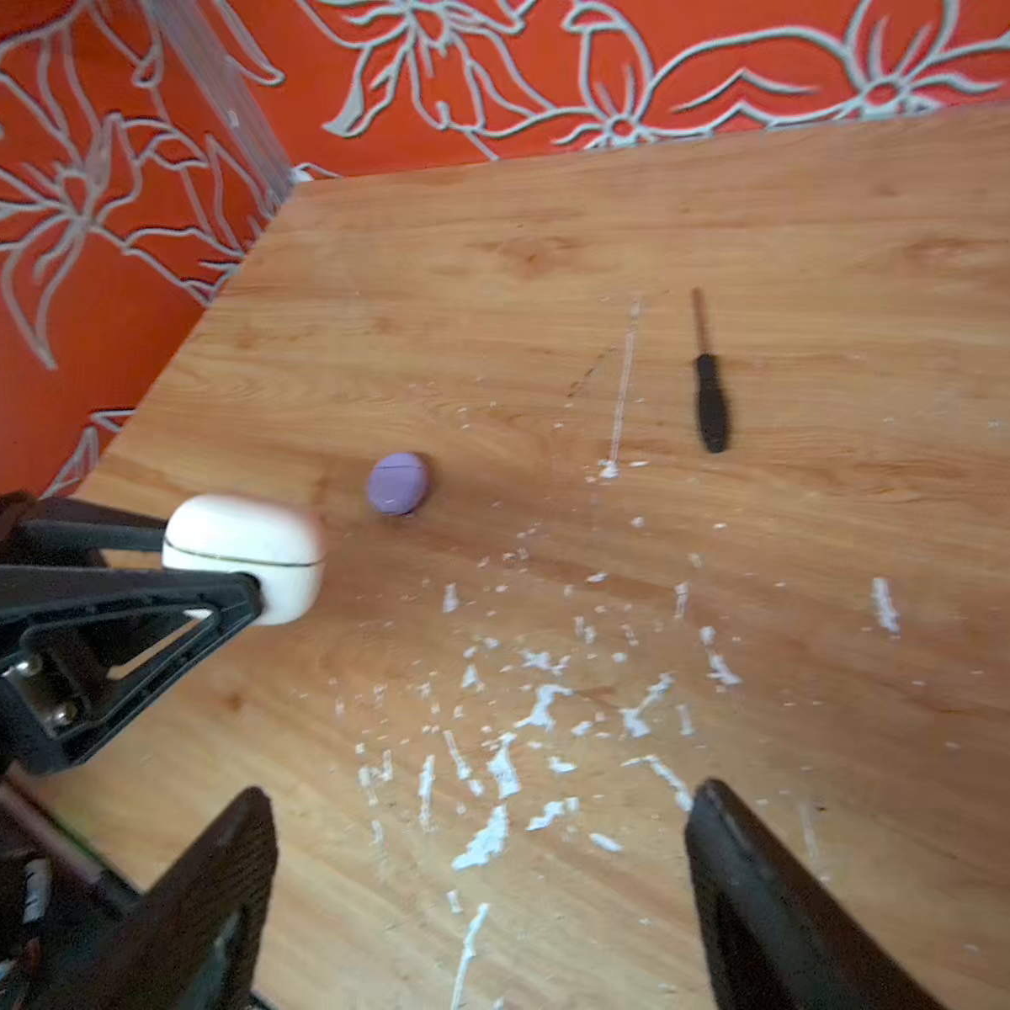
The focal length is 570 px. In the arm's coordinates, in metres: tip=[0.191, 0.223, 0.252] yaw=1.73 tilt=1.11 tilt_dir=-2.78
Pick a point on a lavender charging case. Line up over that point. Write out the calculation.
Lavender charging case: pixel (396, 482)
Spot straight below the gripper: (660, 872)
Gap right in the image ≈ -0.152 m
Gap up in the image ≈ 0.243 m
Image right, in the arm's axes = (cos(yaw), sin(yaw)) = (cos(1.73), sin(1.73)) = (-0.159, 0.987)
Image up, in the arm's axes = (-sin(yaw), cos(yaw)) = (-0.987, -0.159)
Move = gap right * image right + gap up * image up = -0.152 * (-0.159, 0.987) + 0.243 * (-0.987, -0.159) = (-0.216, -0.189) m
Target = tip + move = (0.191, 0.223) + (-0.216, -0.189) = (-0.025, 0.034) m
Distance to move = sqrt((-0.216)^2 + (-0.189)^2) = 0.287 m
Lined up before the move (within 0.02 m)? 0.287 >= 0.02, so no
